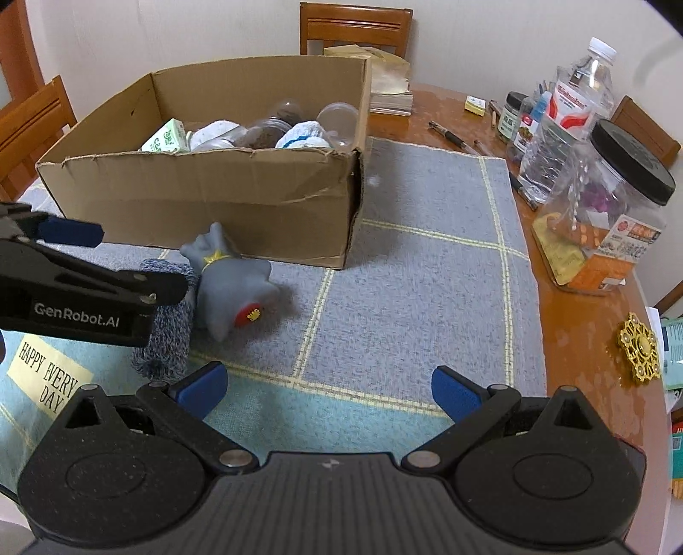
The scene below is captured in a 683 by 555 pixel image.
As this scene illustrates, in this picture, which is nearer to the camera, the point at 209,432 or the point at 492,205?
the point at 209,432

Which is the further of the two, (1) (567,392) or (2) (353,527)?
(1) (567,392)

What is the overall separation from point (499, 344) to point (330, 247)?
144 mm

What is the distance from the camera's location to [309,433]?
177mm

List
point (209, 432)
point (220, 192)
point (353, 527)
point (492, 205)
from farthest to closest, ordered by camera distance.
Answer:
point (492, 205), point (220, 192), point (209, 432), point (353, 527)

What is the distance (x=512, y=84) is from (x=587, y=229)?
105.3cm

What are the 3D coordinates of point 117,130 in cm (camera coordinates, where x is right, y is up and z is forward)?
(-25.1, 19.2, 27.7)

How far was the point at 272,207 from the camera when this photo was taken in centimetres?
19.4

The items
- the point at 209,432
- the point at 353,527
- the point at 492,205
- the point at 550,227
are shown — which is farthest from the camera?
the point at 492,205

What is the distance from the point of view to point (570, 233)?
0.24 m

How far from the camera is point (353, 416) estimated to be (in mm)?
183

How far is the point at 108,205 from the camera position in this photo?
0.678ft

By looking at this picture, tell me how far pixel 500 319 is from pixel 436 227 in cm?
10.2

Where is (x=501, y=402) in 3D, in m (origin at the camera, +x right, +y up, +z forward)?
(0.049, -0.031, 0.077)

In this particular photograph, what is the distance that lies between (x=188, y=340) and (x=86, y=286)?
90 millimetres

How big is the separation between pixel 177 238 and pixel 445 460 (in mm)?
247

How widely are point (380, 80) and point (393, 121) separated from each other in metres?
0.07

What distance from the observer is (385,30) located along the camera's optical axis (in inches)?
30.69

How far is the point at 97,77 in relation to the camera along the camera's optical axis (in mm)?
1028

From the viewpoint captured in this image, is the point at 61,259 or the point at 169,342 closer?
the point at 61,259

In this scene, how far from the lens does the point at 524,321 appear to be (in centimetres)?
21.9

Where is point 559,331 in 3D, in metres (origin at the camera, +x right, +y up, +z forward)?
(0.194, -0.032, 0.218)

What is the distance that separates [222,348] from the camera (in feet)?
0.68
